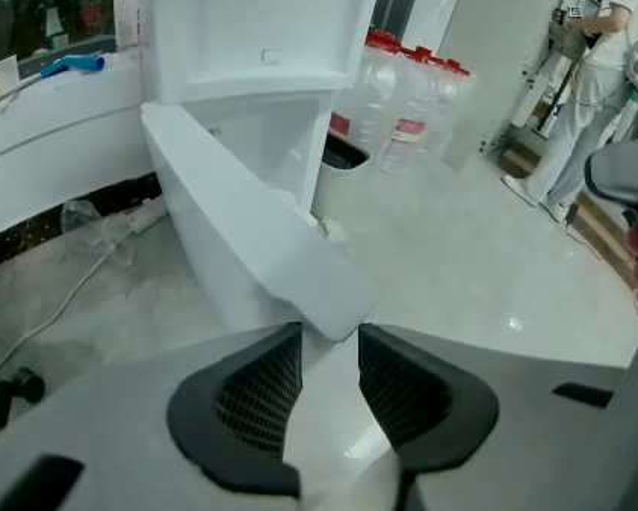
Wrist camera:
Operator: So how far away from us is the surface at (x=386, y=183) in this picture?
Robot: Approx. 85.8 centimetres
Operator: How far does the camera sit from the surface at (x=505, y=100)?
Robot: Approx. 72.6 centimetres
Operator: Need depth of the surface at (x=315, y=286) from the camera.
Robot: Approx. 11.9 centimetres
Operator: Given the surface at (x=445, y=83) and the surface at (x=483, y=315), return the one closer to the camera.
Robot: The surface at (x=483, y=315)
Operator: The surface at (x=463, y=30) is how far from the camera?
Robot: Approx. 65.1 centimetres
